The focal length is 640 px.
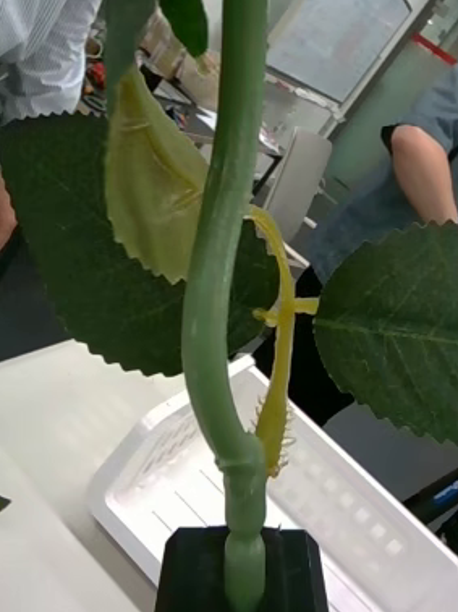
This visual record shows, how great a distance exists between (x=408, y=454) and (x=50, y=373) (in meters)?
2.683

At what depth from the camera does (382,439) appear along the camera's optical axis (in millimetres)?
3100

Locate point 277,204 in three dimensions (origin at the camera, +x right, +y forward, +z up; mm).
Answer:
(155, 1997, 324)

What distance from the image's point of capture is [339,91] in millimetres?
4714

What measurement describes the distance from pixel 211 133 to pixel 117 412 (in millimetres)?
1878

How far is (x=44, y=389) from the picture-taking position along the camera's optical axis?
74.3cm

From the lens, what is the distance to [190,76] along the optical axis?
2.698 m

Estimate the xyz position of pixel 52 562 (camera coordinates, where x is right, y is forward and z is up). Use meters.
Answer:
(-0.153, 0.583, -0.221)

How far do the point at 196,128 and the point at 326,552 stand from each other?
6.186 feet

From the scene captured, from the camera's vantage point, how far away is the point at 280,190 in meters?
1.975

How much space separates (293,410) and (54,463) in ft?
0.966

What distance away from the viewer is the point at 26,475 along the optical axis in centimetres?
63.8

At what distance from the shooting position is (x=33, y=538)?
58.9 centimetres

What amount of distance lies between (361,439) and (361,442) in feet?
0.059

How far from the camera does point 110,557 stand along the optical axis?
0.624 metres

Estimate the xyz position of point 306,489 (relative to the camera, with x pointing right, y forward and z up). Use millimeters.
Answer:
(96, 811, -224)

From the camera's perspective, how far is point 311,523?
2.669 ft

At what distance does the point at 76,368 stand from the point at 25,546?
0.868 feet
